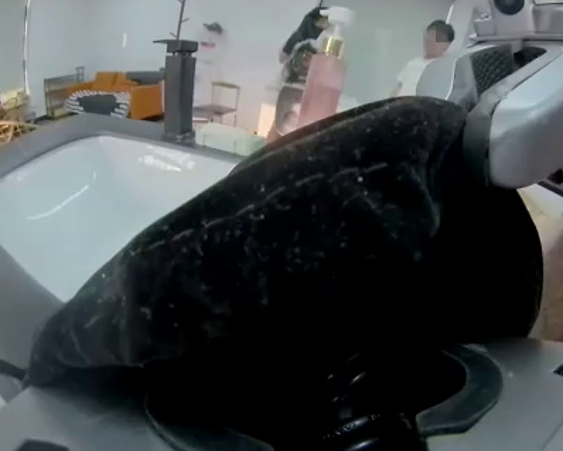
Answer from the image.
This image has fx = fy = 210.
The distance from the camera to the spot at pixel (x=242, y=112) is 2.66 m.
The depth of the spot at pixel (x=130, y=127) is 0.44 m.
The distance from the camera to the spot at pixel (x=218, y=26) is 2.10 m.
